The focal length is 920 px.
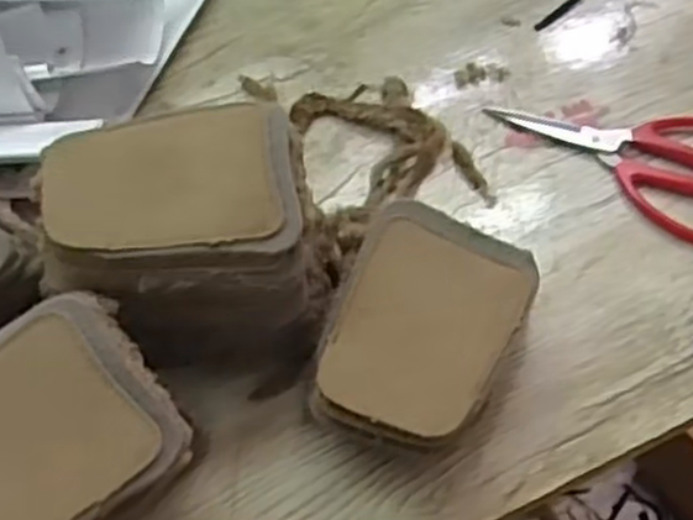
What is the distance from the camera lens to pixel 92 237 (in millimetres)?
452

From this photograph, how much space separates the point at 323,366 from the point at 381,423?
0.04 m

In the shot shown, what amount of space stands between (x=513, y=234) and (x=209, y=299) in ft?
0.68

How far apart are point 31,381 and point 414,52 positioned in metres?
0.38

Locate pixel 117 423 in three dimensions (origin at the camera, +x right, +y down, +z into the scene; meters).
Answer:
(-0.102, 0.073, 0.411)

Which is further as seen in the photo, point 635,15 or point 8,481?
point 635,15

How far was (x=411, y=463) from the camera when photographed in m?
0.48

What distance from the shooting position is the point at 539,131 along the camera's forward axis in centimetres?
61.7

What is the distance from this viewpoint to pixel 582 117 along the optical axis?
24.80 inches

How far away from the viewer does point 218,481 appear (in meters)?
0.49

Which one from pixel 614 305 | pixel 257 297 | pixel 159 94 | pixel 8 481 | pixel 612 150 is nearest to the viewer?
pixel 8 481

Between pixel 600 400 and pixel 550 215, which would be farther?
pixel 550 215

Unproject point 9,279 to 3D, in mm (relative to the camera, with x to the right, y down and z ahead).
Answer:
(-177, 11, 488)

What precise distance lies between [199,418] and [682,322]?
0.28 metres

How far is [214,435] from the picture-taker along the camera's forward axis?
0.50 meters

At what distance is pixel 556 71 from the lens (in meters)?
0.66

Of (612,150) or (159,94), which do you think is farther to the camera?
(159,94)

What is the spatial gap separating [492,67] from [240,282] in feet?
0.96

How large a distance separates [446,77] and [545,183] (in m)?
0.12

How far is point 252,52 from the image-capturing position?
68.5 centimetres

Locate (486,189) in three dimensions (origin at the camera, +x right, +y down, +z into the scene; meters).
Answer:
(0.090, -0.045, 0.594)

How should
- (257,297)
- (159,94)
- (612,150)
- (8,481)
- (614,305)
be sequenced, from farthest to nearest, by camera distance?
(159,94)
(612,150)
(614,305)
(257,297)
(8,481)

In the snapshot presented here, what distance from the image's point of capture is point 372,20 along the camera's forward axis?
69.5cm
